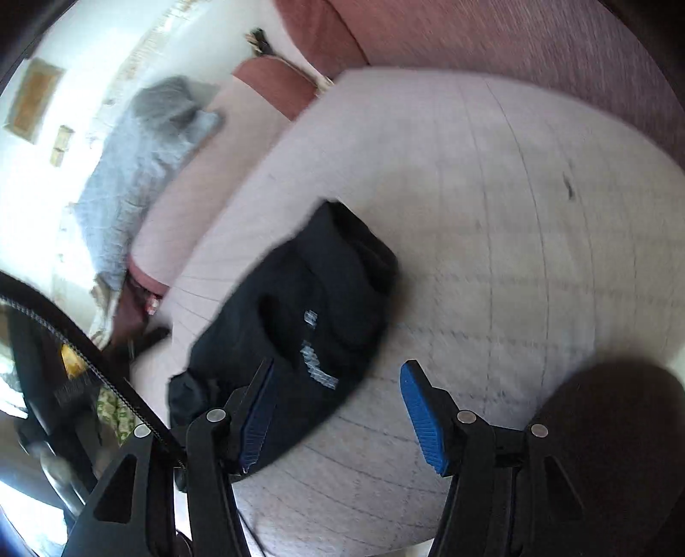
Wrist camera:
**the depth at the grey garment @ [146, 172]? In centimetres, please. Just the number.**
47.8

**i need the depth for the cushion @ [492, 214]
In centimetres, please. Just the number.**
16.1

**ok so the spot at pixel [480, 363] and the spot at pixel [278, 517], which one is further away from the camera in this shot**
spot at pixel [278, 517]

